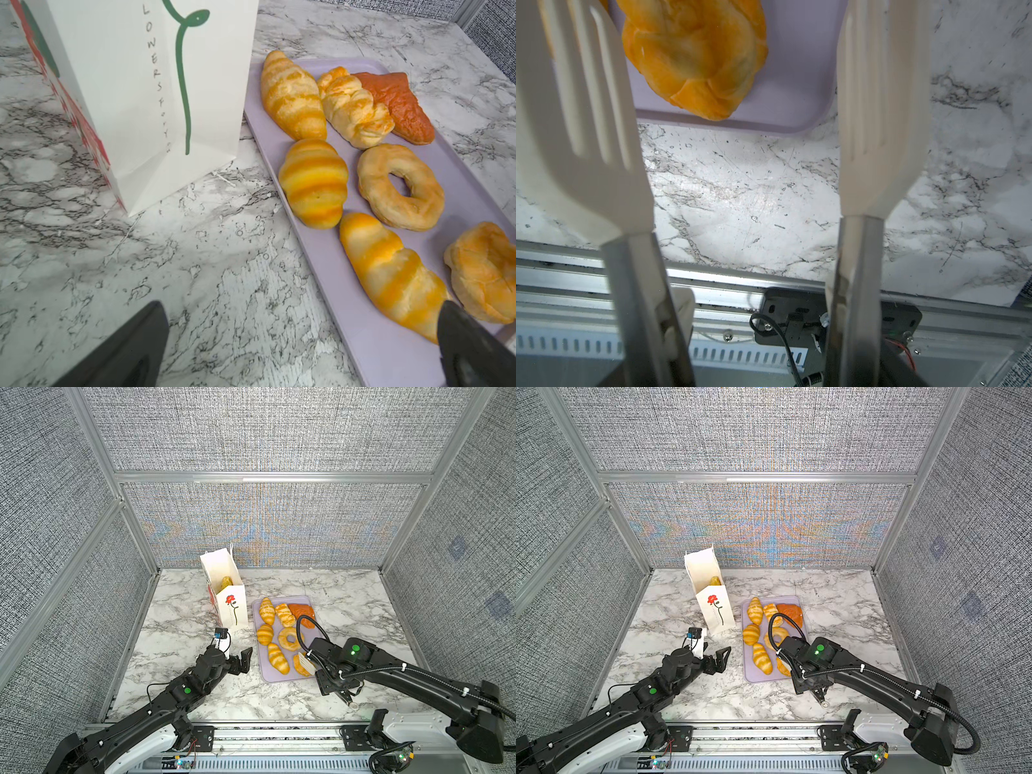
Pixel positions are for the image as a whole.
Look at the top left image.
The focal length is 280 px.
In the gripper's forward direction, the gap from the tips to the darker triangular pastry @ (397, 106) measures 29.3 cm.
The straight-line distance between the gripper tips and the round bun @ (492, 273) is 24.0 cm.
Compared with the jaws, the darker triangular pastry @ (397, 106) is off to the right.
